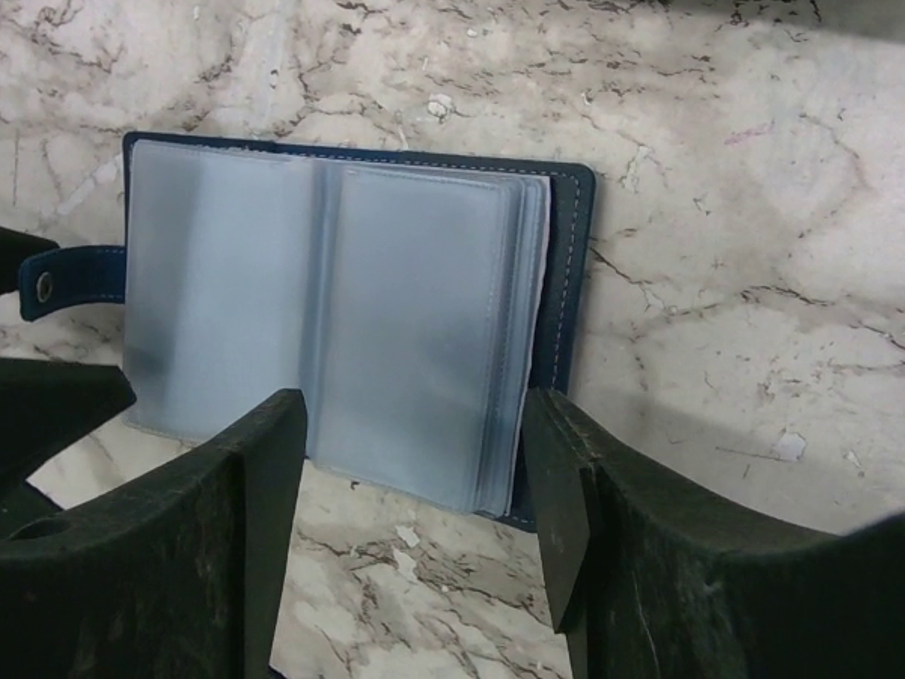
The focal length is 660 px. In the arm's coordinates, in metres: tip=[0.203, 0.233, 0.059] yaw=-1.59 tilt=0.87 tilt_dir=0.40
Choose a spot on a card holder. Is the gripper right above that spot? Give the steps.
Card holder: pixel (420, 298)
Going straight down, the gripper lands at: (476, 375)
Offset right in the picture ≈ -0.016 m
Offset up in the picture ≈ 0.021 m
Picture right, in the arm's axes = (cos(yaw), sin(yaw)) = (cos(-1.59), sin(-1.59)) = (-0.019, -1.000)
Picture up, in the arm's axes = (-sin(yaw), cos(yaw)) = (1.000, -0.019)
Move = offset right * picture right + offset up * picture up = -0.016 * (-0.019, -1.000) + 0.021 * (1.000, -0.019) = (0.021, 0.016) m
New position = tip + move = (0.203, 0.233) + (0.021, 0.016) = (0.224, 0.249) m
Length of the move = sqrt(0.021^2 + 0.016^2) = 0.026 m
Lined up (within 0.02 m)? 0.026 >= 0.02, so no
